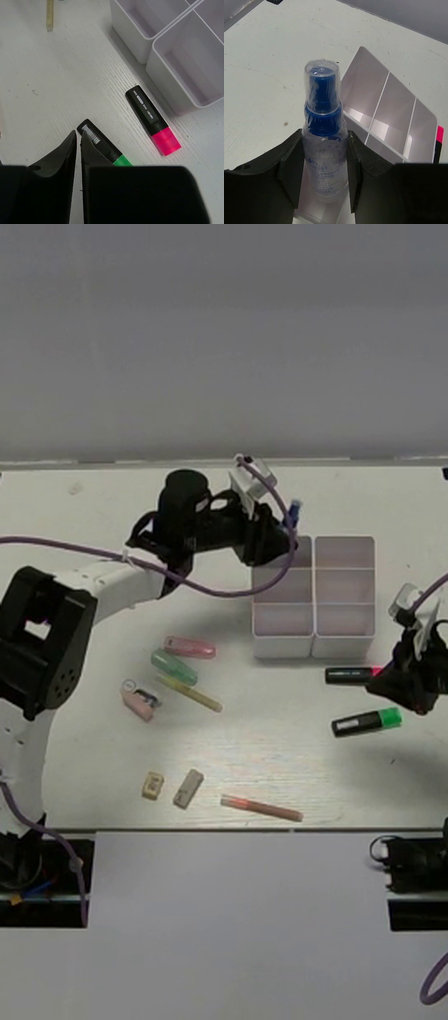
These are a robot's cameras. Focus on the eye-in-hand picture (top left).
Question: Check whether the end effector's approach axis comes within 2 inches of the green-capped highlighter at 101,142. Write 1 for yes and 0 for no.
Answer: 0

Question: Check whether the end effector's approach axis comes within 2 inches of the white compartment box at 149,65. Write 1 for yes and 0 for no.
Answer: 0

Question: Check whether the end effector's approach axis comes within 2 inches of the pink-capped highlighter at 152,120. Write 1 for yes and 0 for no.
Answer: 0

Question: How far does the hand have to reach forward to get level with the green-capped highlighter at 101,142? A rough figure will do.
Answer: Estimated 2 inches.

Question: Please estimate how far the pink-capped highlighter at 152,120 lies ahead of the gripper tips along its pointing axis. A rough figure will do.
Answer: 3 inches in the pointing direction.

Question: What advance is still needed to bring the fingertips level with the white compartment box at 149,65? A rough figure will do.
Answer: 5 inches in the pointing direction.

